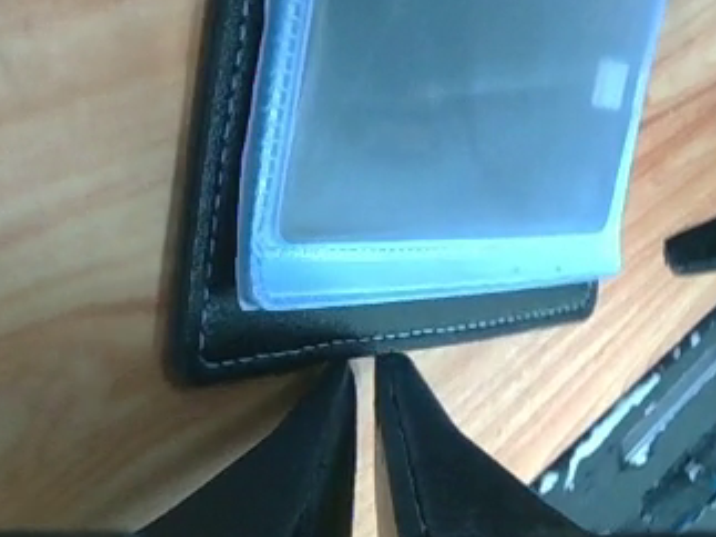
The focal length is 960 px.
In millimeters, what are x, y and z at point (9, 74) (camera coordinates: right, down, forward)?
(-36, -20, 100)

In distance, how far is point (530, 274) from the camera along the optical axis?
0.556ft

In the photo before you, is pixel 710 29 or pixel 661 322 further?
pixel 661 322

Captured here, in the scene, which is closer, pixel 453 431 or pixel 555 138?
pixel 453 431

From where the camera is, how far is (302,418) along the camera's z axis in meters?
0.115

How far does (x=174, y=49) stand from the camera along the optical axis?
11.3 cm

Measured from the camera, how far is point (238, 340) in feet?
0.429

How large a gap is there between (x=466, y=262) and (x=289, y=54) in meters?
0.051

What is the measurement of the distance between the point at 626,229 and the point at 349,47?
10.9 centimetres

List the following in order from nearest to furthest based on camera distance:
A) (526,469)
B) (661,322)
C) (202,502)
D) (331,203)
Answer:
(202,502) → (331,203) → (526,469) → (661,322)

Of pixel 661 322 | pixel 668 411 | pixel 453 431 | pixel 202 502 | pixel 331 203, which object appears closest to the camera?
pixel 202 502

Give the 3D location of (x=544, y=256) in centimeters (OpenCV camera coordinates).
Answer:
(3.3, -0.2, 17.0)

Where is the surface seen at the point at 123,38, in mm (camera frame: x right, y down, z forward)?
(-27, -26, 108)

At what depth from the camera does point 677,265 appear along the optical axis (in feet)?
0.462

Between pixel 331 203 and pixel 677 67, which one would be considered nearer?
pixel 331 203

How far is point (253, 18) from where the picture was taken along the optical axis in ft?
0.378

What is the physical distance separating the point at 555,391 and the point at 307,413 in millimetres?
104

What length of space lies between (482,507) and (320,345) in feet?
0.189

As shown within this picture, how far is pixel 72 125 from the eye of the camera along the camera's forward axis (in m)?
0.106

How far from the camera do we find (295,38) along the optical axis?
0.120 meters

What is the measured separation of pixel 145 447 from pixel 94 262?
0.092 ft

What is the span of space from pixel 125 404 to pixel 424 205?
0.053m

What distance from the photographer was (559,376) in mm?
207
